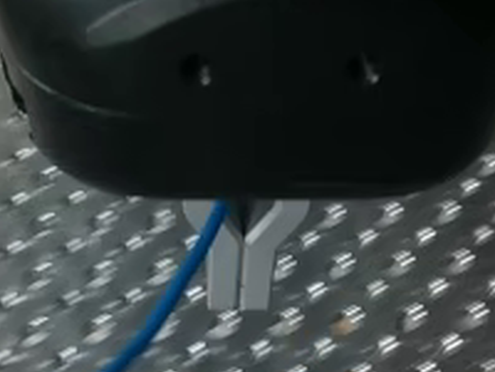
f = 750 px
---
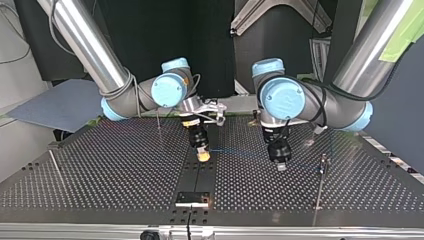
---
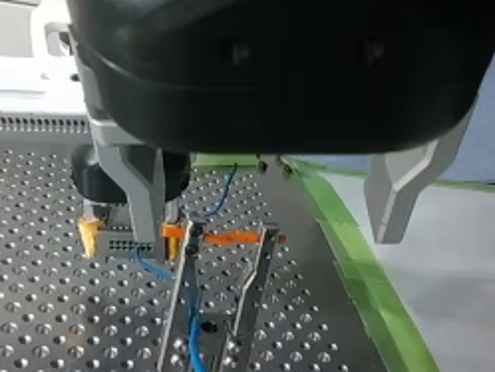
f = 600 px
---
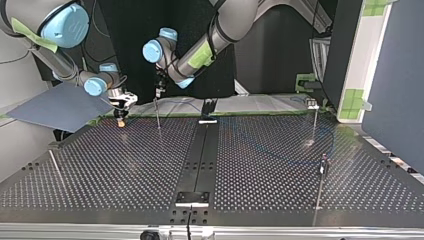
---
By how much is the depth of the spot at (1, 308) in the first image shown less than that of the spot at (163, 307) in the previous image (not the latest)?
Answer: 17.7 cm.
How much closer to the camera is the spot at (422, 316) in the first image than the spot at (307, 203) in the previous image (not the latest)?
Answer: 36.1 cm.
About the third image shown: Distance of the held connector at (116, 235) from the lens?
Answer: Roughly 38.4 cm.
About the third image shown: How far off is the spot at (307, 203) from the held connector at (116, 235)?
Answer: Roughly 26.6 cm.
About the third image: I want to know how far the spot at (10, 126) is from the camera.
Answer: Roughly 25.9 cm.
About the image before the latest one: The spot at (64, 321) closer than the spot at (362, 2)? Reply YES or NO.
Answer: NO.
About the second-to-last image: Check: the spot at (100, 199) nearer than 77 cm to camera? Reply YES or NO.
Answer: YES.
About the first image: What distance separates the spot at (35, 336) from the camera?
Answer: Roughly 23.0 cm.
